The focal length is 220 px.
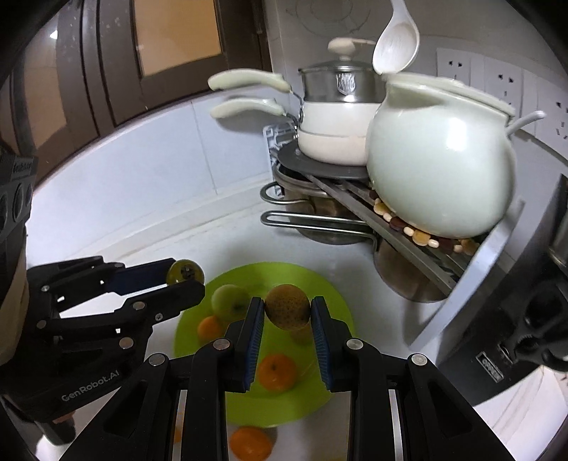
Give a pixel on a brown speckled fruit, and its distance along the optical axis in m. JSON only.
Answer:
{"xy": [287, 310], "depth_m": 0.115}

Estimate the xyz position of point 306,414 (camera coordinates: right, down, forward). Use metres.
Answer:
(0.019, 0.165, 0.164)

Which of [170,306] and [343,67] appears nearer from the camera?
[170,306]

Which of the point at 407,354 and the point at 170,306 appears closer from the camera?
the point at 170,306

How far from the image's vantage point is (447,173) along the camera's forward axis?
11.3 cm

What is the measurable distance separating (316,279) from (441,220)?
18.1cm

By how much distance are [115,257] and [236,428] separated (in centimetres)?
44.1

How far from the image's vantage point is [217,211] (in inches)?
17.61

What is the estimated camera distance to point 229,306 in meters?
0.242

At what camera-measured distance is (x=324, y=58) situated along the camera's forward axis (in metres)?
0.286

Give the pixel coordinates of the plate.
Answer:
(333, 304)

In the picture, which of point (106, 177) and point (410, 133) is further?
point (106, 177)

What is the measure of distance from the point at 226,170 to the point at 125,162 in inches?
8.33

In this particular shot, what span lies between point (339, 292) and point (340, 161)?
0.177 m

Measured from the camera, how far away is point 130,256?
40.0 centimetres

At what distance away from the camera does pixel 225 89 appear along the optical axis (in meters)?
0.343

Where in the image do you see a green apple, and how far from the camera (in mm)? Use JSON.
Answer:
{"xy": [229, 301], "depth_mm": 243}

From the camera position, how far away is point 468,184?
107 millimetres

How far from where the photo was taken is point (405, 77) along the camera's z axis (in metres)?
0.101

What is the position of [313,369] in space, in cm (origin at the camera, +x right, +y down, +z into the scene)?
(2.9, 13.5, 20.7)
